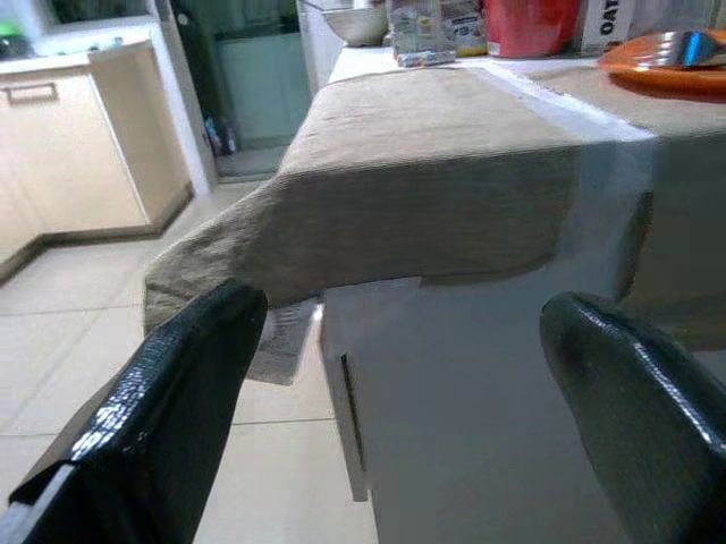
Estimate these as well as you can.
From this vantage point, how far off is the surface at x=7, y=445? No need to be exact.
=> That's 107 centimeters.
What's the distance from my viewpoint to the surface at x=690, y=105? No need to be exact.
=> It's 29 centimeters away.
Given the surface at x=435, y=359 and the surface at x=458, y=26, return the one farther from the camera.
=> The surface at x=458, y=26 is farther.
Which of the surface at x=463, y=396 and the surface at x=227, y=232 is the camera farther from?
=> It's the surface at x=463, y=396.
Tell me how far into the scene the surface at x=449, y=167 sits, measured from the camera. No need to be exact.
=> Roughly 26 centimeters.
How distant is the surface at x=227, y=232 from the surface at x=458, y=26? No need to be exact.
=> Just about 50 centimeters.
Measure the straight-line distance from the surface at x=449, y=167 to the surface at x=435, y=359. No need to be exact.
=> It's about 17 centimeters.
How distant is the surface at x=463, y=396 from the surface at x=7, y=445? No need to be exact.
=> Close to 119 centimeters.
